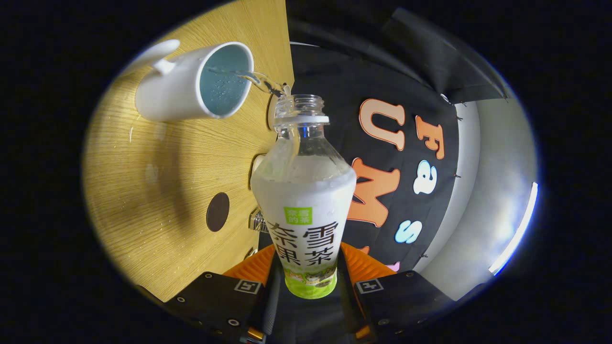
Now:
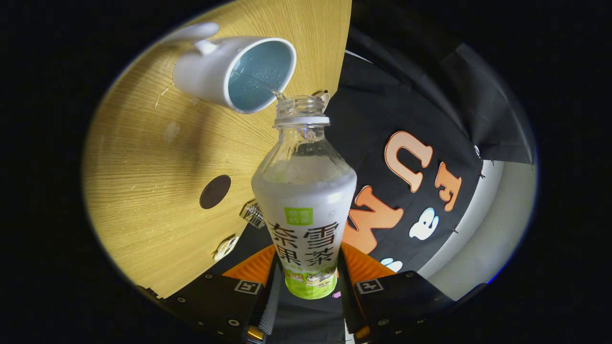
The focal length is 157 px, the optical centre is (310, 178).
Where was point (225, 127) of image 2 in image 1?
[204, 144]
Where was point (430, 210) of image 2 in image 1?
[424, 162]
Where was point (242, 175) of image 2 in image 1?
[236, 188]
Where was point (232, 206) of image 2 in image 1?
[238, 221]
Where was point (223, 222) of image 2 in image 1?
[237, 239]
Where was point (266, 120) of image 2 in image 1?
[240, 125]
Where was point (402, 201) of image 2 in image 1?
[394, 162]
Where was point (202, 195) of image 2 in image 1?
[207, 219]
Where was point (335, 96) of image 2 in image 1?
[295, 86]
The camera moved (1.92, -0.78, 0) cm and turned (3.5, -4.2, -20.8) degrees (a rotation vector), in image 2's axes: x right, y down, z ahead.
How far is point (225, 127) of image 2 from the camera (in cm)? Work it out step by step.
In image 1: (204, 144)
Lens distortion: too large to triangulate
Depth by eye ≈ 27.5 cm
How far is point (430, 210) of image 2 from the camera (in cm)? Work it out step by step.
In image 1: (424, 162)
Lens distortion: too large to triangulate
Depth by eye ≈ 75.9 cm
